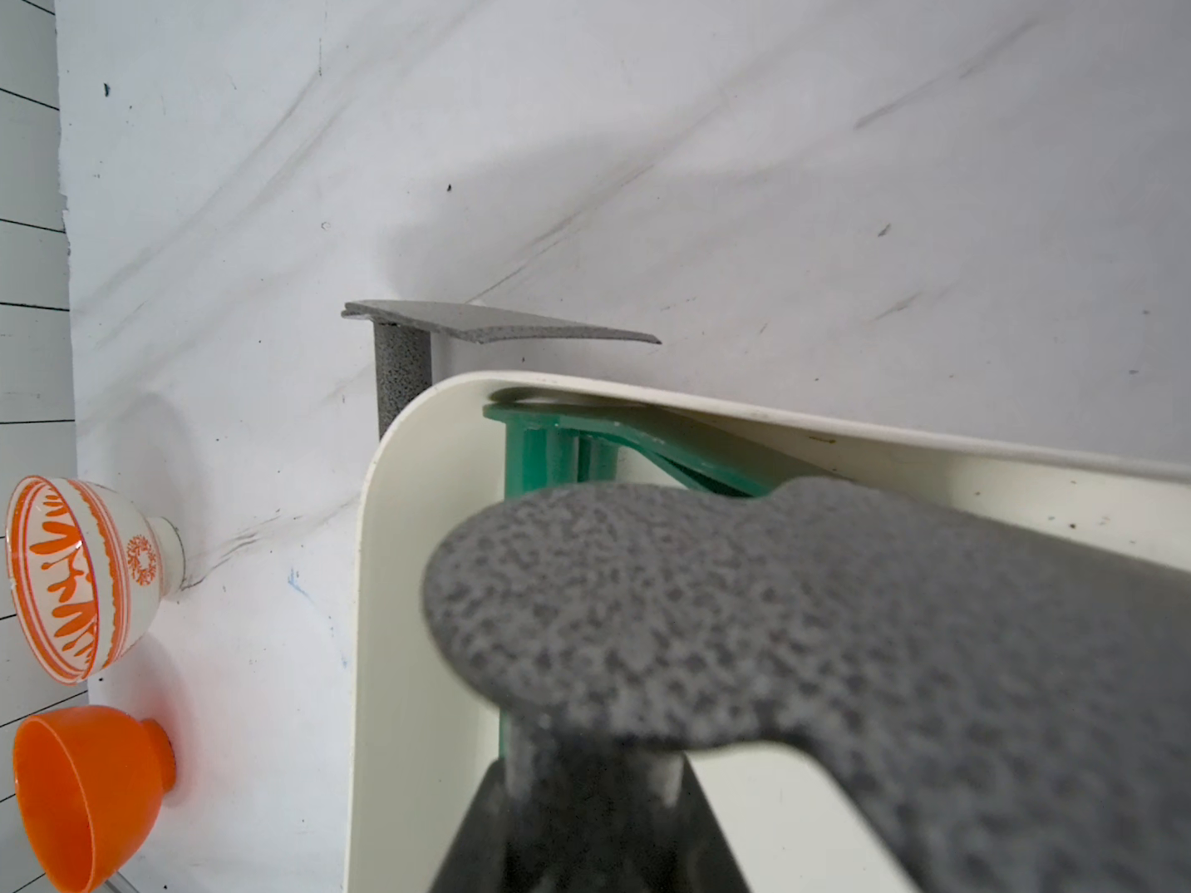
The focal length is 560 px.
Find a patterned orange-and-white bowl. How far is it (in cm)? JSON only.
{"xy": [95, 558], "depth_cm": 29.9}
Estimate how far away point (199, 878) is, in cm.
39.0
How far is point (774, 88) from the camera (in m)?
0.179
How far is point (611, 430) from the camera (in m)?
0.141
